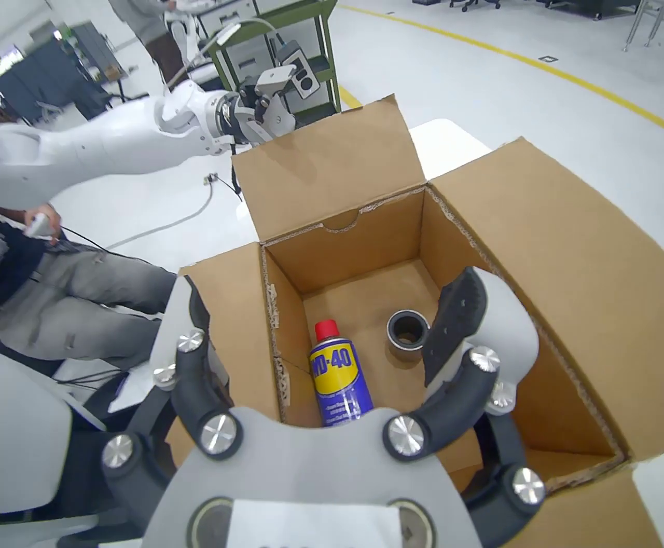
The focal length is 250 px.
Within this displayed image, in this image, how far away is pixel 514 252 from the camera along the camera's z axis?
22.4 cm

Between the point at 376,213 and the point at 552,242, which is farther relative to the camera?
the point at 376,213

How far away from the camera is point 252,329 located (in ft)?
0.839

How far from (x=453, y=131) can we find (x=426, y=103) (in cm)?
159.2

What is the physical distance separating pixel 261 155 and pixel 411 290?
307mm

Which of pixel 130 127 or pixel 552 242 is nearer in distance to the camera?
pixel 552 242

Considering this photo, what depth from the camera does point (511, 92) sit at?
165.4 cm

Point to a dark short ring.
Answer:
(407, 335)

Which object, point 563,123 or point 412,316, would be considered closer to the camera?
point 412,316

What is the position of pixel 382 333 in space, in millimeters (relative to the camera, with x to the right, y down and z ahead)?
(90, 101, 372)

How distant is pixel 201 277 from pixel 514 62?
9.553ft

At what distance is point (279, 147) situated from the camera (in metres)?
0.350

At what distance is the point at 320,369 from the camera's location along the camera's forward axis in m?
0.313

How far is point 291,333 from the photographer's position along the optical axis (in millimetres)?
308

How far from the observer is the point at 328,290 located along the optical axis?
43.0 centimetres

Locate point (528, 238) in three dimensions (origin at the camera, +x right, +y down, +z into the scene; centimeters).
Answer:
(19.8, -2.7, 22.4)

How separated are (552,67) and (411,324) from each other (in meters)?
2.782

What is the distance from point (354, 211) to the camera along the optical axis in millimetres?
311
